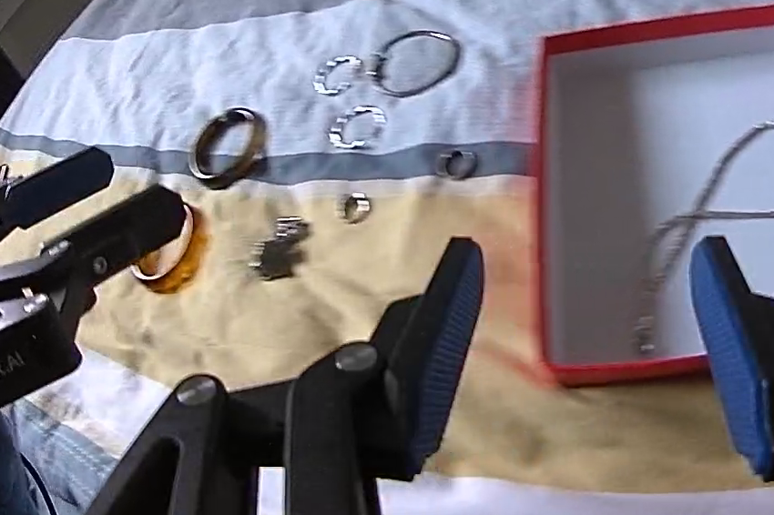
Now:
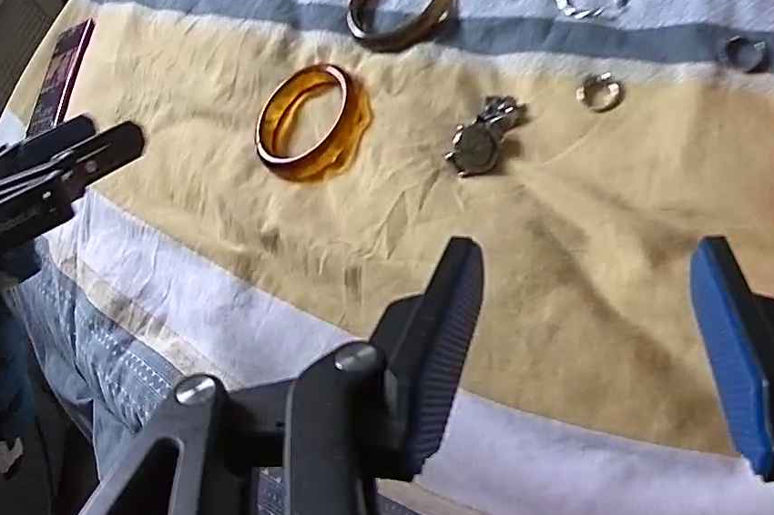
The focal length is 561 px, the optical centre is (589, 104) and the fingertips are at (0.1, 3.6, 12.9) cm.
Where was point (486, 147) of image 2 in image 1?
[279, 257]
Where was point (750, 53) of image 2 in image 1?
[461, 163]
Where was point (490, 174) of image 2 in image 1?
[283, 276]
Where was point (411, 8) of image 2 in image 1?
[234, 152]
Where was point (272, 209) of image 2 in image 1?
[146, 315]
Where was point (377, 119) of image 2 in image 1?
[212, 241]
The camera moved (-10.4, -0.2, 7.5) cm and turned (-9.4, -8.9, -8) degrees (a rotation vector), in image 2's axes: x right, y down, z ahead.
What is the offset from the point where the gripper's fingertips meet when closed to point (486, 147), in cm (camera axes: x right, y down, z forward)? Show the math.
Match in image 1: (279, 257)
Lens distortion: too large to triangulate
Depth ≈ 26.8 cm
Right of the camera = (x - centre x) * depth / focal length = (486 - 589) * 26.8 / 561 = -4.9 cm
Down from the camera = (y - centre y) * depth / focal length = (147 - 104) * 26.8 / 561 = 2.1 cm
From the fingertips = (right, down, depth) - fingertips = (-4.9, 2.1, 26.8) - (0.1, 3.6, 12.9) = (-5.0, -1.5, 13.9) cm
Between the fingers? no
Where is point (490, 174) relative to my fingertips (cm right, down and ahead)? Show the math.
Match in image 1: (283, 276)
Lens distortion: too large to triangulate
Depth ≈ 26.0 cm
Right of the camera = (x - centre x) * depth / focal length = (490 - 589) * 26.0 / 561 = -4.6 cm
Down from the camera = (y - centre y) * depth / focal length = (174 - 104) * 26.0 / 561 = 3.2 cm
From the fingertips = (right, down, depth) - fingertips = (-4.6, 3.2, 26.0) - (0.1, 3.6, 12.9) = (-4.7, -0.4, 13.1) cm
Between the fingers? no
